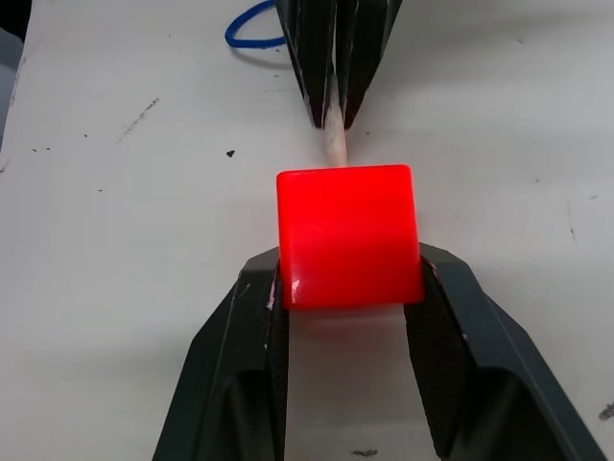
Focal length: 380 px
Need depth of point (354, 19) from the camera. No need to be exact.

9 centimetres.

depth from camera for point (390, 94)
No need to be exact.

12 centimetres.

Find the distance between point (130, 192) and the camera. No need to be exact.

11 centimetres.

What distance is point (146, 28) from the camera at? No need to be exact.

13 centimetres.

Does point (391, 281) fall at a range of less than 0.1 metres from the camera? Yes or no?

Yes.

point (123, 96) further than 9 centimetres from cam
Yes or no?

Yes.

